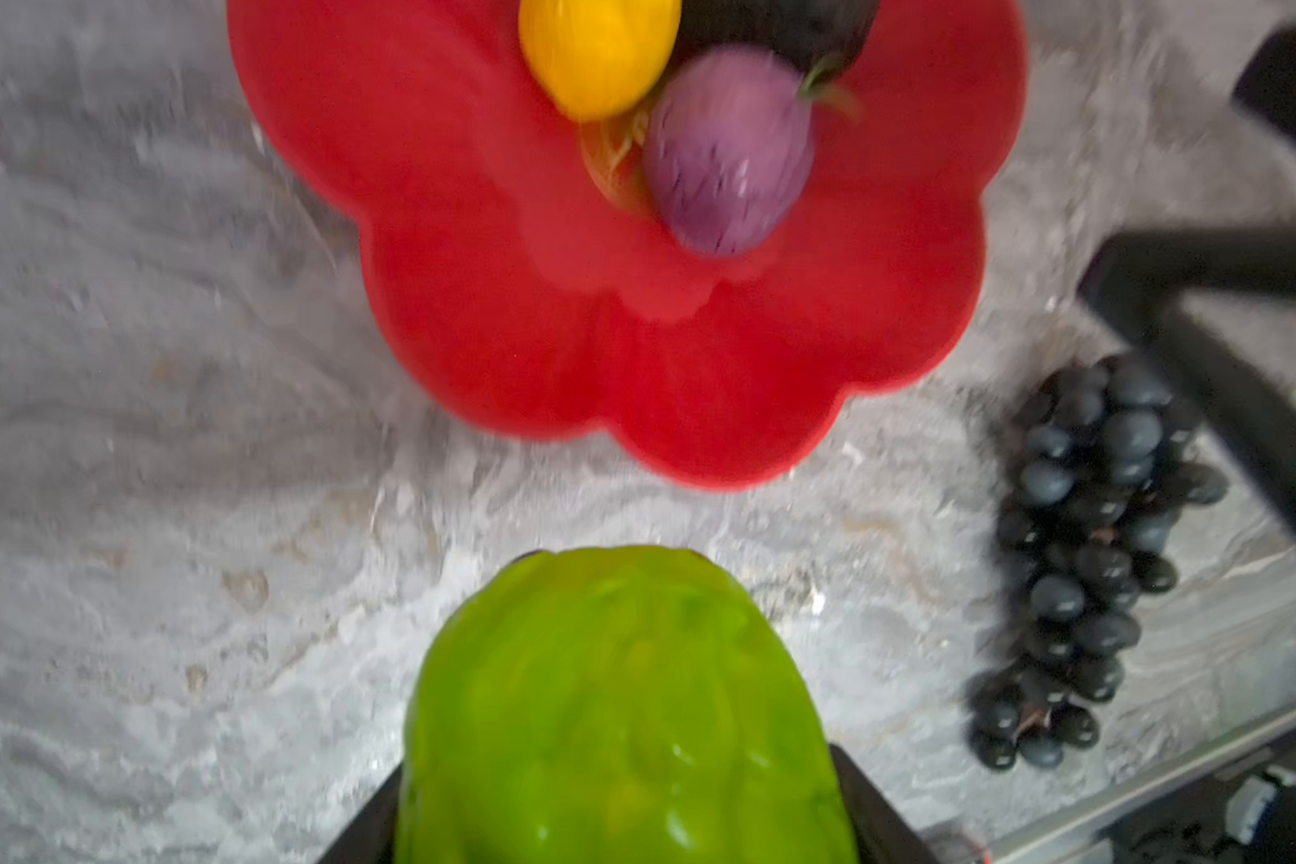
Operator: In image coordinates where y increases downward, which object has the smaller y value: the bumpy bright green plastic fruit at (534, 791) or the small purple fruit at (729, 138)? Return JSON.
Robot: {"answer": "the small purple fruit"}
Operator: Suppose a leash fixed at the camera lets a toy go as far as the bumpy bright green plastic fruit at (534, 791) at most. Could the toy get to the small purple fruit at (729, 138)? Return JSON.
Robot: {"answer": "no"}
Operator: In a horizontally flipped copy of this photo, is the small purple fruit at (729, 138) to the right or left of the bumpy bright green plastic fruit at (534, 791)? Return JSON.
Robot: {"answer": "left"}
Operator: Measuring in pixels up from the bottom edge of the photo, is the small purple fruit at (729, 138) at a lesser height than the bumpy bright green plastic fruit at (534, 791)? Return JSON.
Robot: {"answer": "no"}
